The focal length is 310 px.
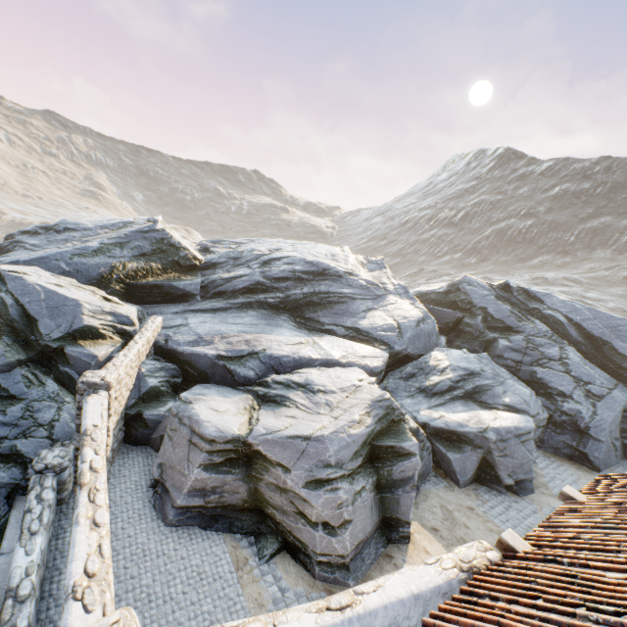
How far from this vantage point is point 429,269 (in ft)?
246

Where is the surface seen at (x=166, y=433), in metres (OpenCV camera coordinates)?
(-4.32, 3.52, 9.19)

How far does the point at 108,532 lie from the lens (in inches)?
179

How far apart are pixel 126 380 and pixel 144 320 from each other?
17.6 ft

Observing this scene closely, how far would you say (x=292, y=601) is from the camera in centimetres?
679

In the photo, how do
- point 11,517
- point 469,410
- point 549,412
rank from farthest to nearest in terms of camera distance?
point 549,412 > point 469,410 > point 11,517

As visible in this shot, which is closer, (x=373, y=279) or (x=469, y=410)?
(x=469, y=410)

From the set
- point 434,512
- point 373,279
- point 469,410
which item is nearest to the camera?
point 434,512

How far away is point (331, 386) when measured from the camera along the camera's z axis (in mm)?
10039

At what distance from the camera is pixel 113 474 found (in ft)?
29.3

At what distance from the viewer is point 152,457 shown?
986 centimetres

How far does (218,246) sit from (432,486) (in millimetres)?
19455

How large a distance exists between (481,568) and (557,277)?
65928 millimetres

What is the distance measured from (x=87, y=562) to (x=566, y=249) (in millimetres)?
91329

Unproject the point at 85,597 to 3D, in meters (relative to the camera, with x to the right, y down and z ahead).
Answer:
(-2.67, 3.33, 3.68)

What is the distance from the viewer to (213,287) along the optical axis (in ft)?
55.7

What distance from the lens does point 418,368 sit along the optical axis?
1561cm

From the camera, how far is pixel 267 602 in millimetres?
6664

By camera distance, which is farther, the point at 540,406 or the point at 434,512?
the point at 540,406

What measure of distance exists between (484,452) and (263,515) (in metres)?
8.39

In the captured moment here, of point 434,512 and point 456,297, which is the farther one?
point 456,297

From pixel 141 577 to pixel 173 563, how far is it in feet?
2.10

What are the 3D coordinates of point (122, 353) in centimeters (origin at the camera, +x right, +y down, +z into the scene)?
(-595, 124, 978)
